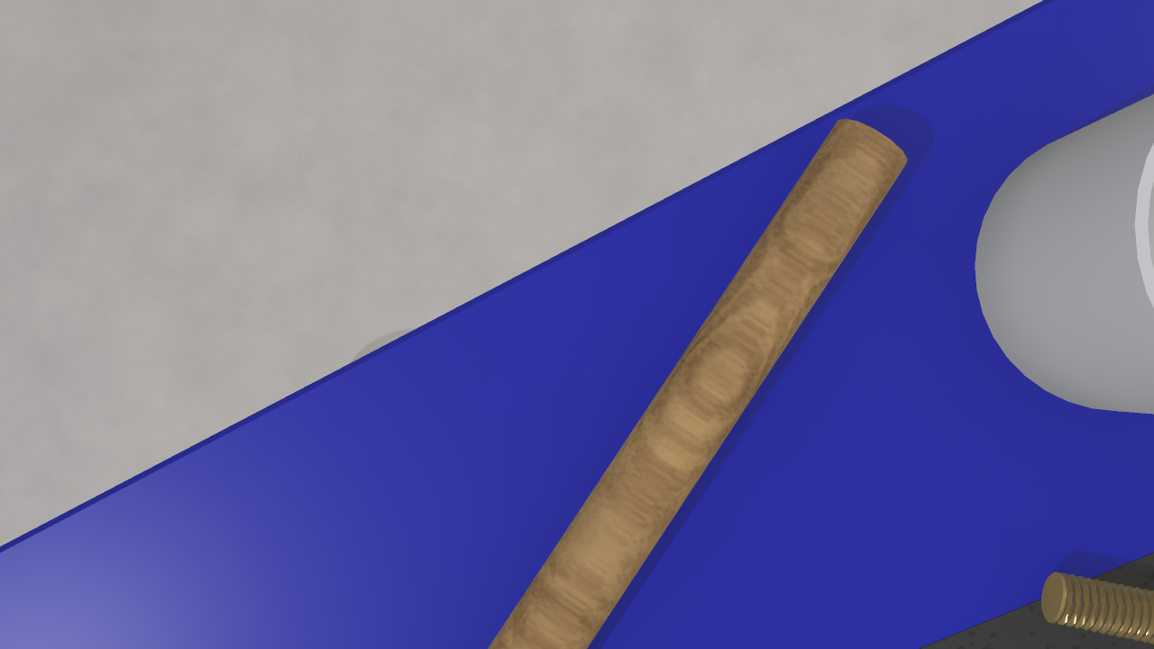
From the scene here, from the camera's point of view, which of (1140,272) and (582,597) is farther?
(582,597)

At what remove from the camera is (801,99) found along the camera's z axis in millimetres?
1010

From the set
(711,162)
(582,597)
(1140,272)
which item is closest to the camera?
(1140,272)

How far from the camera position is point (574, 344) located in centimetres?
36.8

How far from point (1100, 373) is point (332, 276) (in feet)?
2.550

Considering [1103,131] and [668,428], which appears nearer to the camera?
[1103,131]

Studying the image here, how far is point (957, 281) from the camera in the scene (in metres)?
0.369

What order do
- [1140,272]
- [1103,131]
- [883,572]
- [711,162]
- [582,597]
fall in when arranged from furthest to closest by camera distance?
[711,162], [883,572], [582,597], [1103,131], [1140,272]

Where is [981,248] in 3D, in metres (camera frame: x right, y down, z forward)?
(0.128, -0.024, 0.365)

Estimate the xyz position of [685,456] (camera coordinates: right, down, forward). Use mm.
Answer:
(32, 39, 341)

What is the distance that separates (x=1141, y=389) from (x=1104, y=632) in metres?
0.091

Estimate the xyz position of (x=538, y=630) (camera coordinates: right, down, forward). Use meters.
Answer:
(-0.011, 0.090, 0.339)

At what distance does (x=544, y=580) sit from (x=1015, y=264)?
16.6cm

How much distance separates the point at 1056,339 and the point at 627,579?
141mm

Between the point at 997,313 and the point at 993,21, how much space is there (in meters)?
0.745

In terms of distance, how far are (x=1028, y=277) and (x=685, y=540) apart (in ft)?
0.426

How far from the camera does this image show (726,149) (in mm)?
1008

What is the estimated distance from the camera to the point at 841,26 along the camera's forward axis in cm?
101.2

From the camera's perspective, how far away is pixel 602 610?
34.3 centimetres

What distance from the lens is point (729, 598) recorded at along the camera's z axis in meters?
0.365

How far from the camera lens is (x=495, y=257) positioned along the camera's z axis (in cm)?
100.4

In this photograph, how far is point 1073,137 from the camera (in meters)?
0.335
